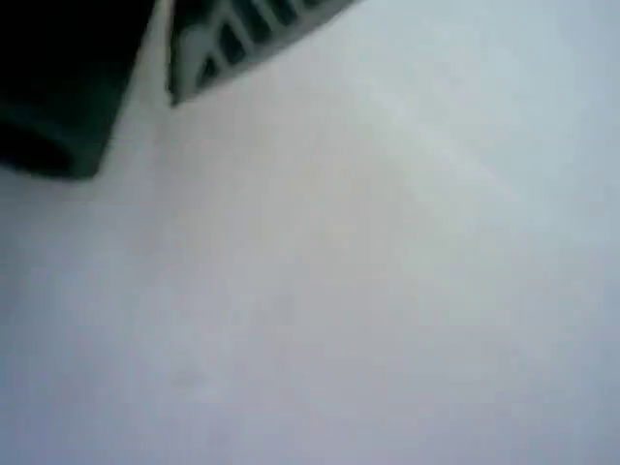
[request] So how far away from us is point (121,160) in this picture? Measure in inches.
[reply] 5.7 inches
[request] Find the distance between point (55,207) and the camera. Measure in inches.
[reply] 6.0 inches
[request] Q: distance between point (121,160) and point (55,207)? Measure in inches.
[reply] 1.2 inches
